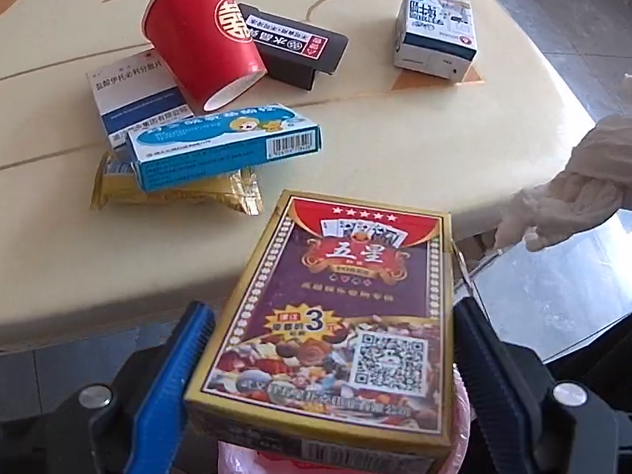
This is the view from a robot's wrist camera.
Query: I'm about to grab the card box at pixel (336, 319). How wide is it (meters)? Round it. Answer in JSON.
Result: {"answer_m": 0.06}
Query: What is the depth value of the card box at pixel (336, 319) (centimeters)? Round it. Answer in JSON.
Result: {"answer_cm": 11}
